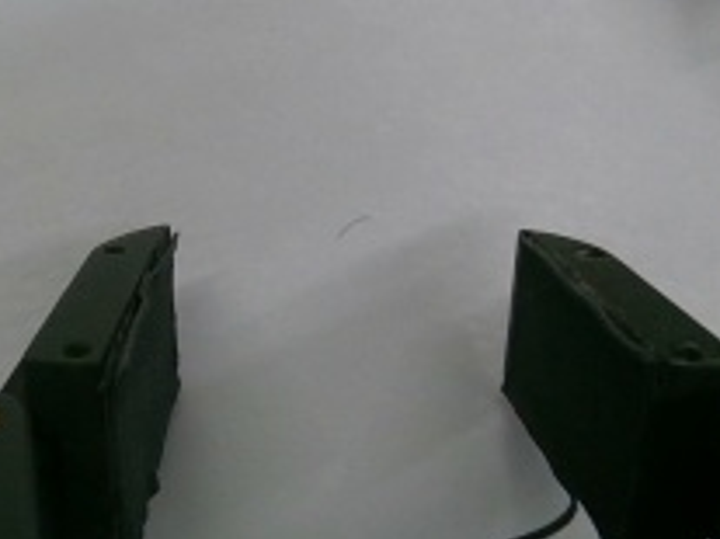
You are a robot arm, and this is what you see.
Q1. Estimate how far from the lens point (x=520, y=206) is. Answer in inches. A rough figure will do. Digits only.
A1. 4

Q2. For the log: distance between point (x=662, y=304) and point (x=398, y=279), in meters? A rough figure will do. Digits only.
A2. 0.04

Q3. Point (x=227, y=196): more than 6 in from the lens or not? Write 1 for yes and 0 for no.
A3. 0

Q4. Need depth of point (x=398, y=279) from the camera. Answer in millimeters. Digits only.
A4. 113

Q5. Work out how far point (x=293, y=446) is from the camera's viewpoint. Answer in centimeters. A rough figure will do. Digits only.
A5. 11

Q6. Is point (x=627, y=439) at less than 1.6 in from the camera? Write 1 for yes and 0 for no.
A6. 0

